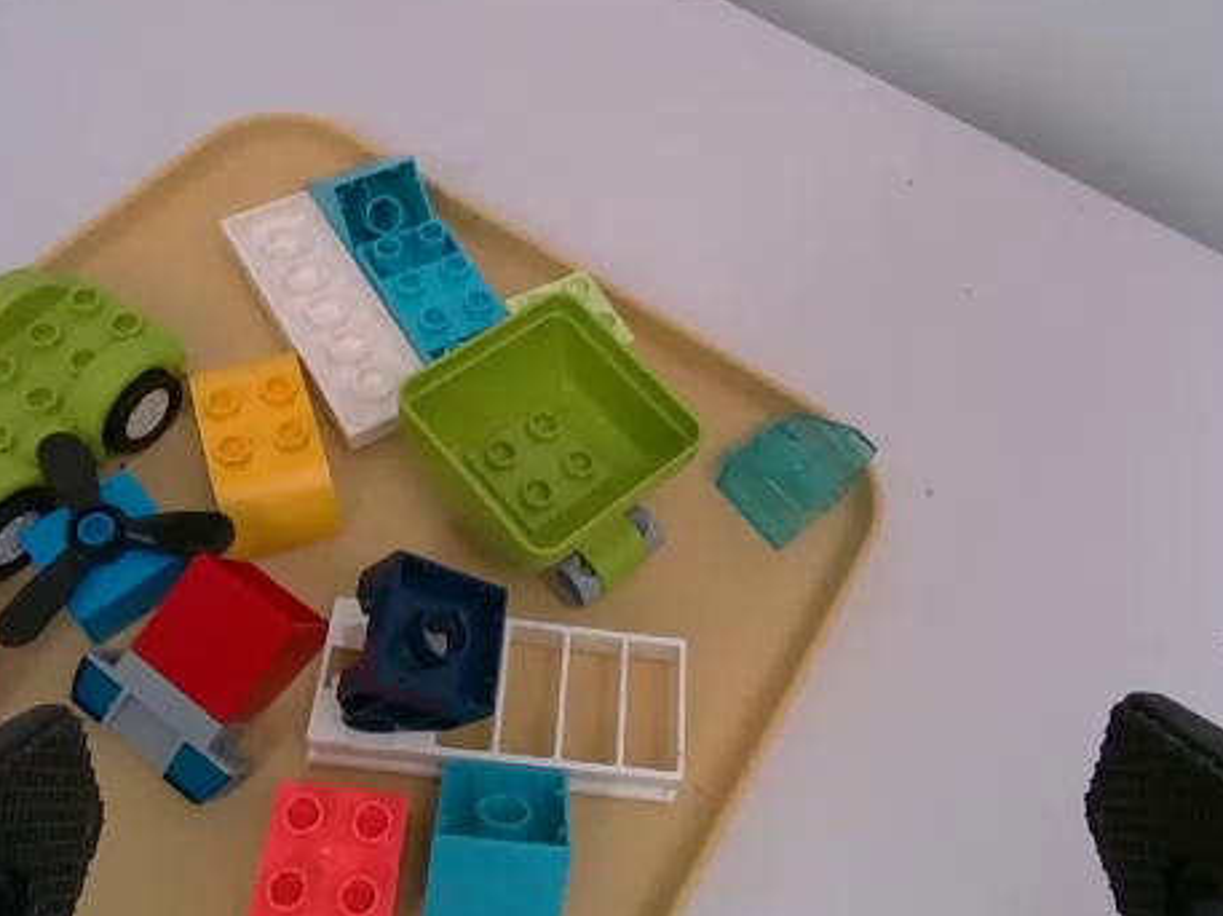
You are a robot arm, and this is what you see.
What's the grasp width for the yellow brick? 3.3 cm.
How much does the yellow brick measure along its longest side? 5.7 cm.
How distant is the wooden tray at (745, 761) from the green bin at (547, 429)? 10.9 cm.
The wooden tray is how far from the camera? 28.8 cm.
